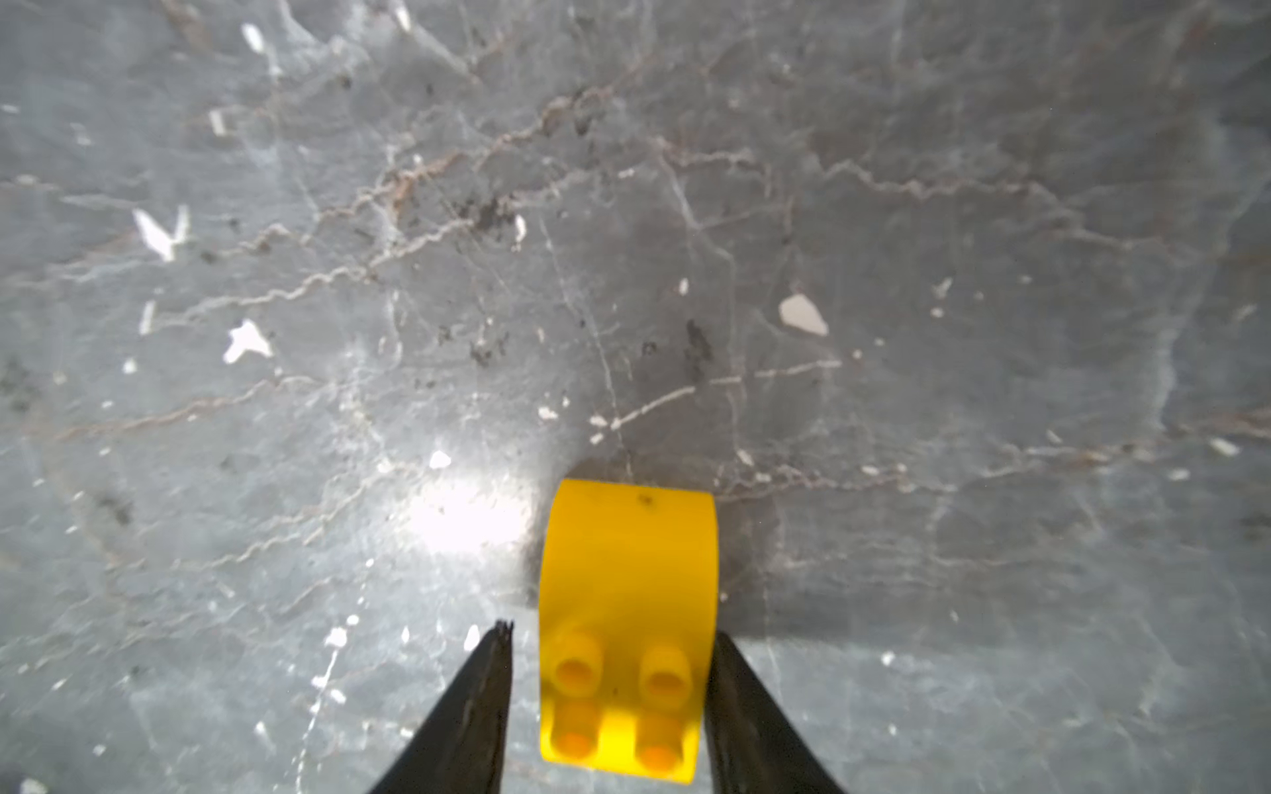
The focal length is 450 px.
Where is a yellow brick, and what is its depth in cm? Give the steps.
Pixel: (629, 588)
Edges: (539, 622), (713, 639)
Size in pixels = √((713 - 539)² + (639 - 622)²) = 175 px
Real size ≈ 3.1 cm
Depth = focal length · real size / size in pixels = 450 · 3.1 / 175 = 8.0 cm
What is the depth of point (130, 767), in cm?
14.4
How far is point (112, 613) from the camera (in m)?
0.123
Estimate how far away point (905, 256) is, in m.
0.073
